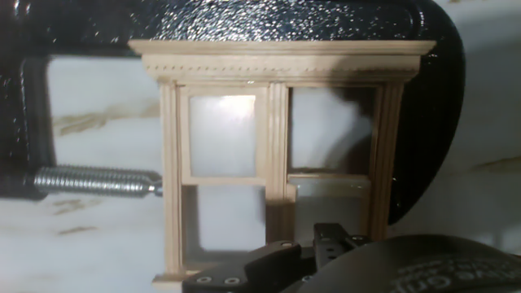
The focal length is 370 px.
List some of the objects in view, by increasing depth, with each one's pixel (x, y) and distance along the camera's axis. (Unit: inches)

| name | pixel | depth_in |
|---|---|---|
| wooden miniature window frame | [178, 66] | 8.1 |
| wooden miniature window frame | [186, 92] | 8.6 |

